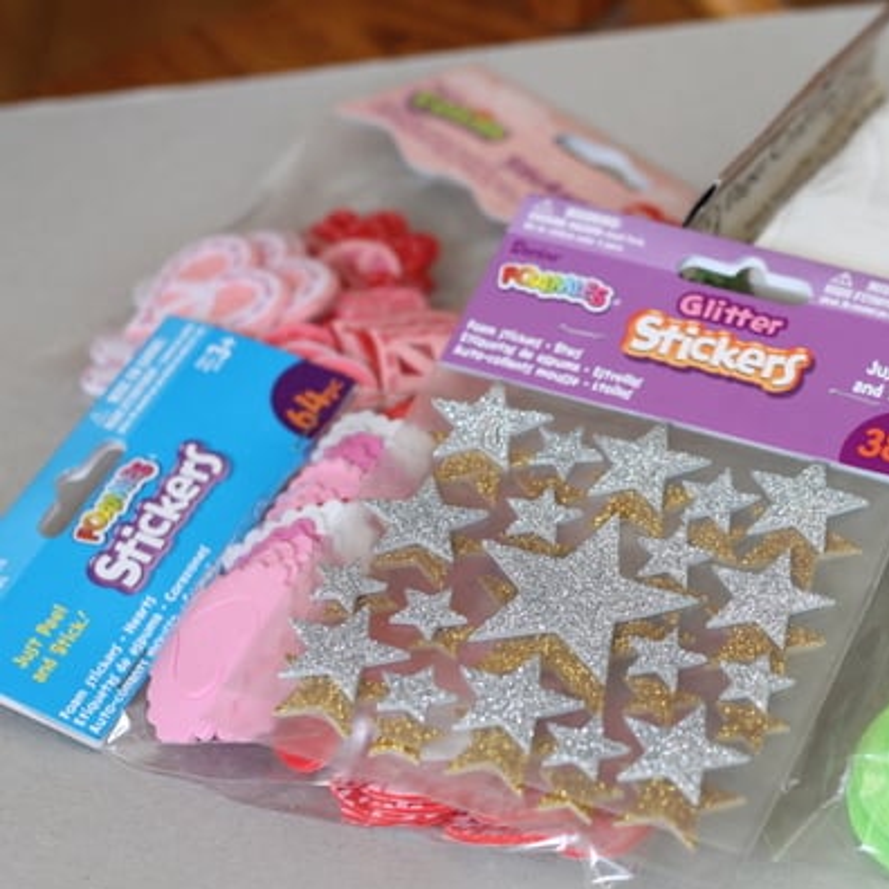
Operator: camera to the gold glitter star near (674, 809) distance pls
I need it in mm. Number only.
Robot: 613
Operator: How long would the silver glitter star near (573, 598) be if I held it up to a ruler (mm)? Number only.
Robot: 52
Operator: how wide would u say the foam glitter sticker package near (629, 535) is
I need it in mm. Number only.
Robot: 131
